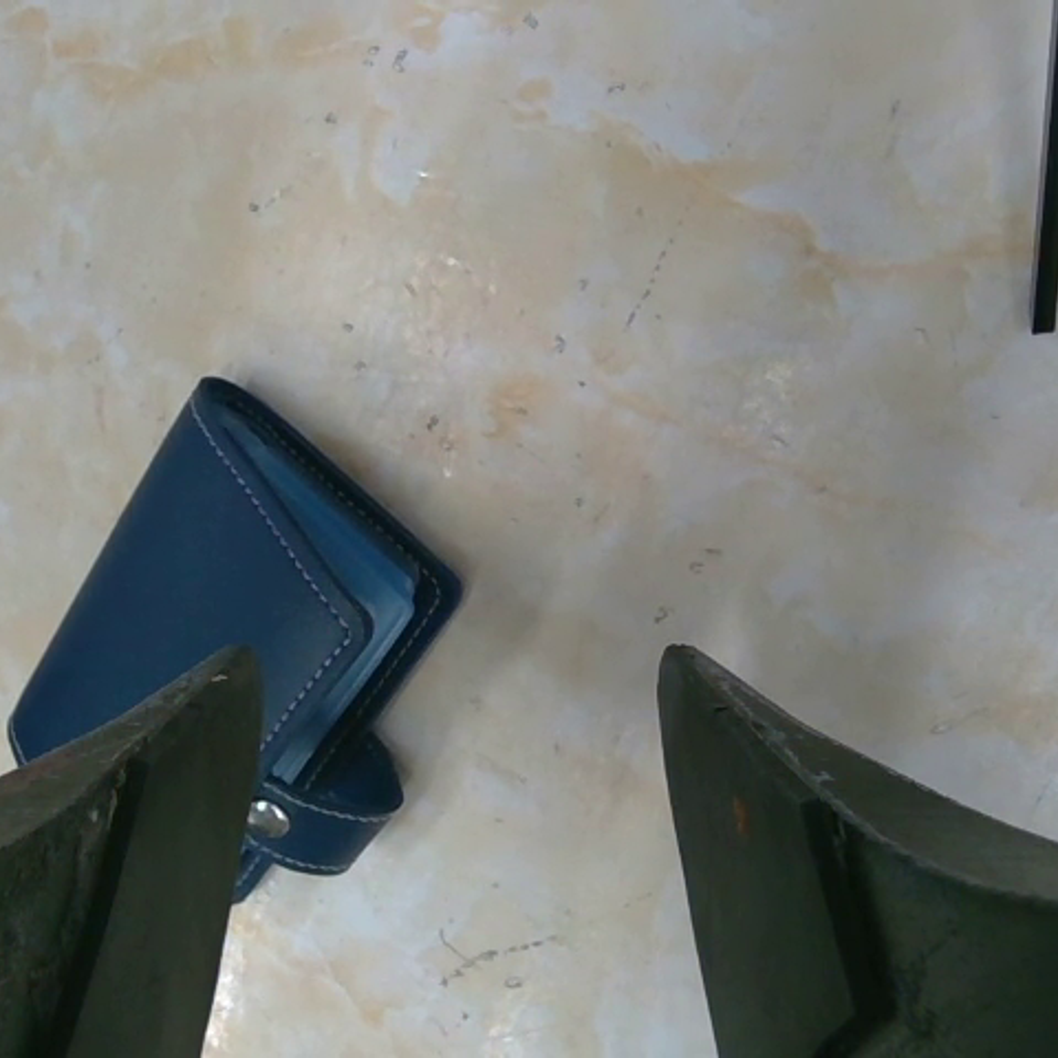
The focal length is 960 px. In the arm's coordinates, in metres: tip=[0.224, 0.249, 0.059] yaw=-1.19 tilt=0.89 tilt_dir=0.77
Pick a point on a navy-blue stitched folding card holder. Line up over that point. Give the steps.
Navy-blue stitched folding card holder: pixel (254, 560)
Going straight down, the gripper lands at: (563, 625)
Gap right in the image ~ -0.055 m
Gap up in the image ~ 0.012 m
Image right, in the arm's axes = (cos(yaw), sin(yaw)) = (cos(-1.19), sin(-1.19)) = (0.372, -0.928)
Image up, in the arm's axes = (-sin(yaw), cos(yaw)) = (0.928, 0.372)
Move = gap right * image right + gap up * image up = -0.055 * (0.372, -0.928) + 0.012 * (0.928, 0.372) = (-0.009, 0.056) m
Target = tip + move = (0.224, 0.249) + (-0.009, 0.056) = (0.215, 0.305) m
Distance to move = sqrt((-0.009)**2 + 0.056**2) = 0.057 m
Lined up before the move (within 0.02 m)? 0.057 >= 0.02, so no
